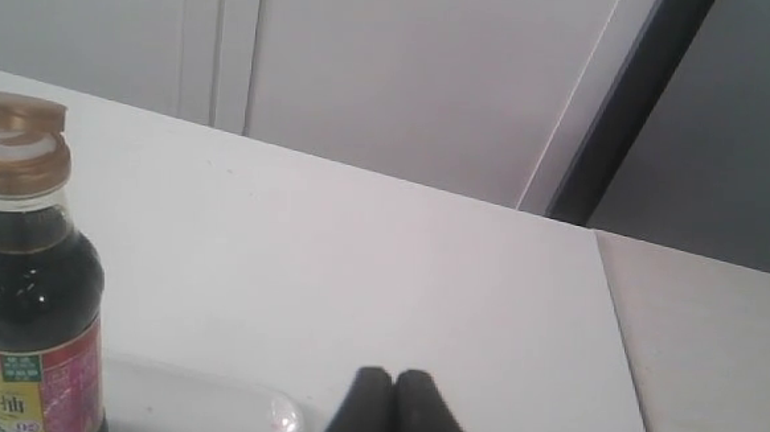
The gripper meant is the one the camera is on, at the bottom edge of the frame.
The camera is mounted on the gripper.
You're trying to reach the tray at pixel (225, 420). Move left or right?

Left

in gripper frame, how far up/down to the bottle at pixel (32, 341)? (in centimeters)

8.0 cm down

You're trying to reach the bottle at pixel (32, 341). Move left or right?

Left

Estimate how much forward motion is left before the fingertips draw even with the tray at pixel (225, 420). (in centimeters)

29.0 cm

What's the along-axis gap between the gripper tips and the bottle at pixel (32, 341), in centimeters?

17.6 cm

